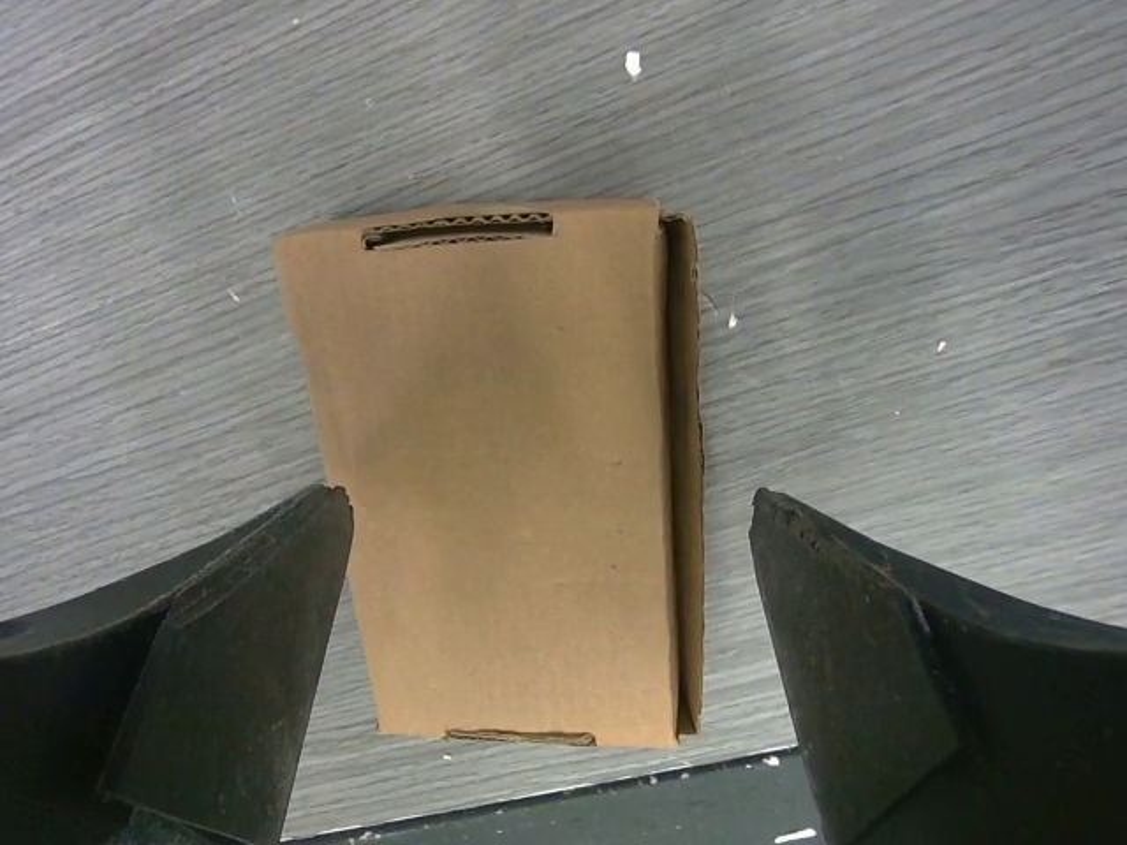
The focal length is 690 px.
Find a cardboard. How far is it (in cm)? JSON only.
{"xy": [499, 352], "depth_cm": 14.4}
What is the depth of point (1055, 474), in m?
0.169
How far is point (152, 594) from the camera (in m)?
0.089
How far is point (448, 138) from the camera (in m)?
0.160
